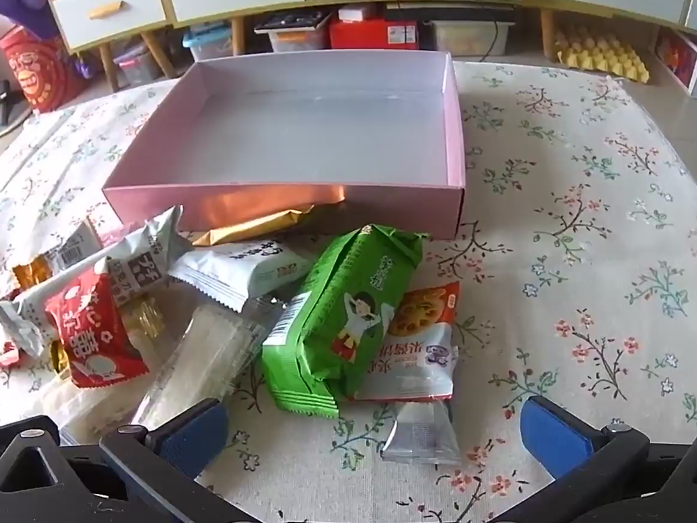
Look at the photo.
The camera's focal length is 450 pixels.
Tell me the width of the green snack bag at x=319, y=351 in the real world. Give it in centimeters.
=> 4.8cm
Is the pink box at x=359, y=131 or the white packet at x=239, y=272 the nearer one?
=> The white packet
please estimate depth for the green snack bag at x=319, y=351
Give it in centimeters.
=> 19.7cm
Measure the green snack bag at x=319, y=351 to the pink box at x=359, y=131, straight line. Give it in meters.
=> 0.240m
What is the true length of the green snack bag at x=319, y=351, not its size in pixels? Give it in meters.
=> 0.105m
